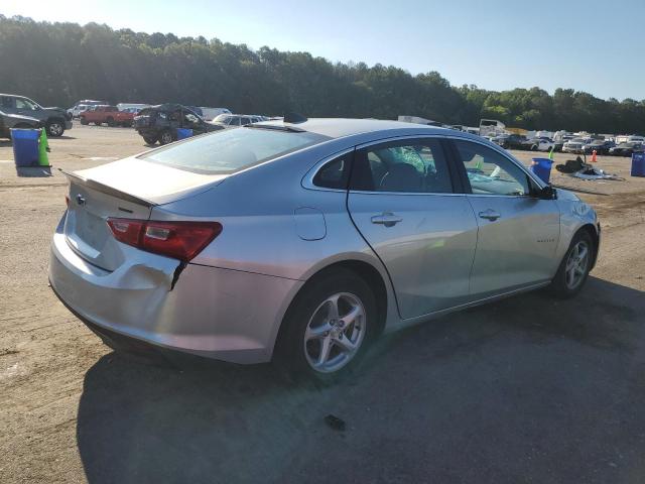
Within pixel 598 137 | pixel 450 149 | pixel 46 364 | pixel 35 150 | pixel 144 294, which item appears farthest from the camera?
pixel 598 137

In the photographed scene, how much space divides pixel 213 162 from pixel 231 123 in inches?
1032

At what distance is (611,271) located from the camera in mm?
6539

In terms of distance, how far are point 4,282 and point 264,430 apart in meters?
3.11

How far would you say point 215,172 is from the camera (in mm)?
3170

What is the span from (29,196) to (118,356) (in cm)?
657

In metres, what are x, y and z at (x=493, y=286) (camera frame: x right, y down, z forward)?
(1.33, 0.35, 4.34)

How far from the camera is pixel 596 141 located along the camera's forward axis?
53062mm

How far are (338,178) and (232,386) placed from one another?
4.59ft

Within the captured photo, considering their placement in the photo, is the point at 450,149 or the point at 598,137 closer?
the point at 450,149

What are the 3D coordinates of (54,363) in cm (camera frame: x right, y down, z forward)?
(-167, 76, 347)

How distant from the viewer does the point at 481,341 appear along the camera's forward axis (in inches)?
167

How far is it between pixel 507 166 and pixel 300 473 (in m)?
3.11

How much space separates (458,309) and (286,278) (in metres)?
1.74

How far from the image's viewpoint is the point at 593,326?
4.73 metres

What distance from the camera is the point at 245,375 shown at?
3.47 meters

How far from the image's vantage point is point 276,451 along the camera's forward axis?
2.76 metres

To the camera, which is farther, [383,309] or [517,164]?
[517,164]

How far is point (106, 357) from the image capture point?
11.8 ft

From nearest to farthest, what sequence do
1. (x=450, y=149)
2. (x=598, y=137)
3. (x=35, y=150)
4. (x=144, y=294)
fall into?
(x=144, y=294), (x=450, y=149), (x=35, y=150), (x=598, y=137)

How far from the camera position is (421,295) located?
3.75 metres

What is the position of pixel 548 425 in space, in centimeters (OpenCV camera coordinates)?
(128, 104, 316)

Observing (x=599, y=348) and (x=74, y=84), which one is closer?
(x=599, y=348)
